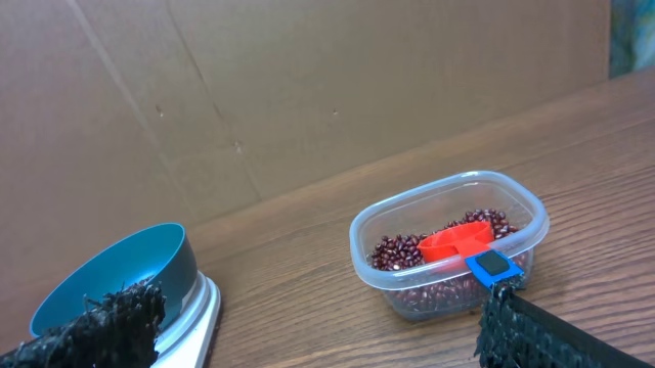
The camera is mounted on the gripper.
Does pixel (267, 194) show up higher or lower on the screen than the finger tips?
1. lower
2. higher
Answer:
2
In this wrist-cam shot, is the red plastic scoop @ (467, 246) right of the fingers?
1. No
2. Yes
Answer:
2
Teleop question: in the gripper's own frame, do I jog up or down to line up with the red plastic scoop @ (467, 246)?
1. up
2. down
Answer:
2
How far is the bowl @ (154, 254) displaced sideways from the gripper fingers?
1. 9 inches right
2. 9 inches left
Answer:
2
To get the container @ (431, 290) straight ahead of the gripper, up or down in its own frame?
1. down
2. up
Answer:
1
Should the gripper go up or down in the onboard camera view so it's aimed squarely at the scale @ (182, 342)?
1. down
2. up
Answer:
1
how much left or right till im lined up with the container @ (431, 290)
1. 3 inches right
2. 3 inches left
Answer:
1
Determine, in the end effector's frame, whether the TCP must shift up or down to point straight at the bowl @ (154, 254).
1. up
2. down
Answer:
2
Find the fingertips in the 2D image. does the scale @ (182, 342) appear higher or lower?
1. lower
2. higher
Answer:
1
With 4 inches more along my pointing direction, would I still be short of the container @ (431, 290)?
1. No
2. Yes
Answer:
2
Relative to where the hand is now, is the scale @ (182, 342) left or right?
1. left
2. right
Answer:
1
